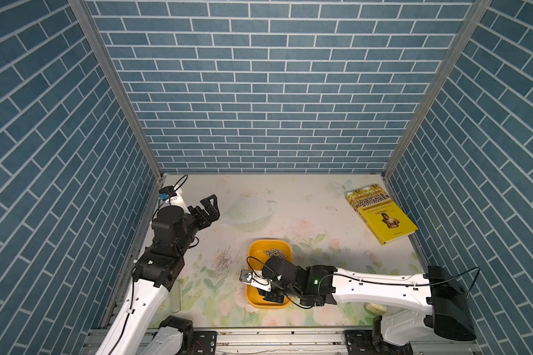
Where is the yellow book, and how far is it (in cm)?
(388, 223), 100.6 cm
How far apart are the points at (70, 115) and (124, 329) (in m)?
0.63
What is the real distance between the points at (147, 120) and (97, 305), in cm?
73.2
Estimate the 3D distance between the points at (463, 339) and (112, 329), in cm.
64.0
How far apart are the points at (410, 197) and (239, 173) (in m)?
0.83
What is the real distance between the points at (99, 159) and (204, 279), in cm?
55.4
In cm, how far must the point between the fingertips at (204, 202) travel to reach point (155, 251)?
22.5
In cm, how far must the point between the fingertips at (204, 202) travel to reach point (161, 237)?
22.9
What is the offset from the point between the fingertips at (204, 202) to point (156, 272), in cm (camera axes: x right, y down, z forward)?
-4.0, 13.4, -24.0
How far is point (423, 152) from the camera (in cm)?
99.9
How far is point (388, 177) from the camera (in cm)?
127.2
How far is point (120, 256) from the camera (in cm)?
94.9
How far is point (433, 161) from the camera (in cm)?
94.2
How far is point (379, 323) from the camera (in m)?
0.67
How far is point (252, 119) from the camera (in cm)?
102.7
